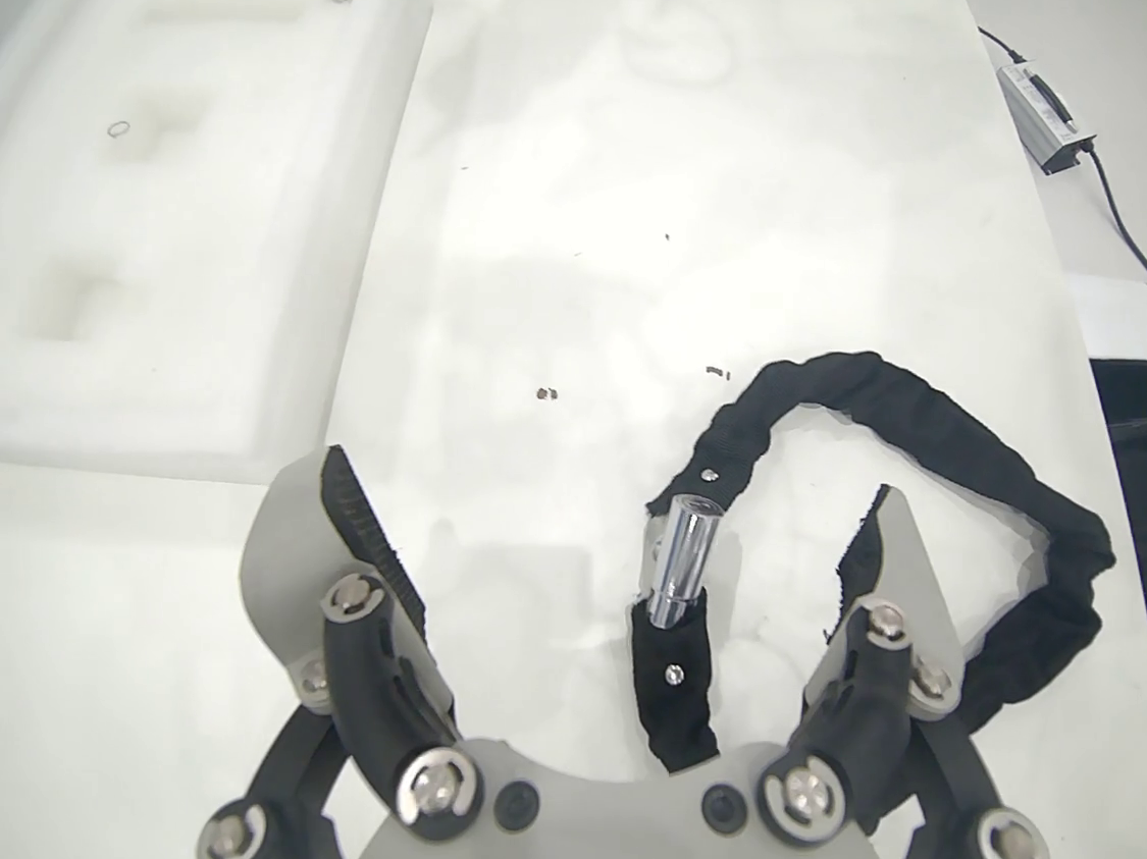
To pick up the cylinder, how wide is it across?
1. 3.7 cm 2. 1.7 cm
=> 2
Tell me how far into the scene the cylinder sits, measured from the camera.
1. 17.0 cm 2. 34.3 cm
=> 1
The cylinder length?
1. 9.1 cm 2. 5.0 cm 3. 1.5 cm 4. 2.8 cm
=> 2
